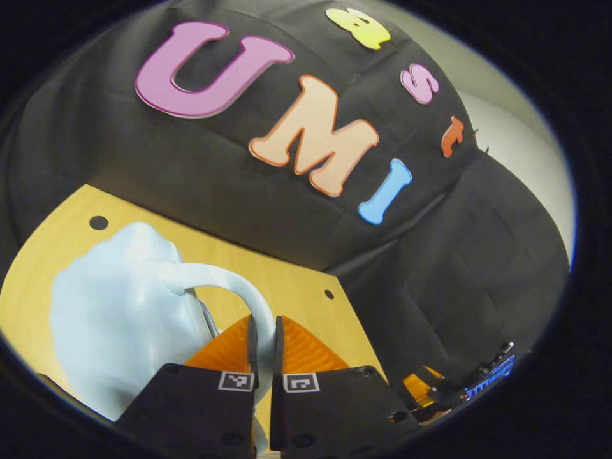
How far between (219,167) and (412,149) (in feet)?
2.088

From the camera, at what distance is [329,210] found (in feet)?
2.094

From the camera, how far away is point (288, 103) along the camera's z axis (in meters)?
0.388

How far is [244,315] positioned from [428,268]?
773mm

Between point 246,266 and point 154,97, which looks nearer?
point 154,97

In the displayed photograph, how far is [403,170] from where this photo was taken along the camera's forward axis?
0.652 metres

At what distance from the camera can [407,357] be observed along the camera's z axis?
2.020ft

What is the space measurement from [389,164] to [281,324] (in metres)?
0.655

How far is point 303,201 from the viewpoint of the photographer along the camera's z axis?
0.586 m

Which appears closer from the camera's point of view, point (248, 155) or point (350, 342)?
point (248, 155)

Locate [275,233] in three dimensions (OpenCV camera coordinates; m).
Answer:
(-0.095, 0.015, 0.625)

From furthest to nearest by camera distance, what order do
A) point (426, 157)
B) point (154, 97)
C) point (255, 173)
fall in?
point (426, 157), point (255, 173), point (154, 97)

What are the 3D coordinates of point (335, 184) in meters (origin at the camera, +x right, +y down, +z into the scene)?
(0.090, -0.148, 0.582)

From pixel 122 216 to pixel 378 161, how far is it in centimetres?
77.4

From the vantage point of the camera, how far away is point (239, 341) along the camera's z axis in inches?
3.79

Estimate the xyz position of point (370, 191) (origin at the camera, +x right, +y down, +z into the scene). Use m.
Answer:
(0.220, -0.142, 0.651)

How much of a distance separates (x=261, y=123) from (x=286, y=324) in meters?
0.450

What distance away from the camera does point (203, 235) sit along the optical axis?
55.7cm

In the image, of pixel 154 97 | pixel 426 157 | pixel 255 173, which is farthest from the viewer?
pixel 426 157

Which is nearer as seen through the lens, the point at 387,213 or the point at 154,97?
the point at 154,97

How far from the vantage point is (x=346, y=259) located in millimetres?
846

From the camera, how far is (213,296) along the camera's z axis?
0.418 meters

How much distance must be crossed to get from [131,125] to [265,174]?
374 millimetres
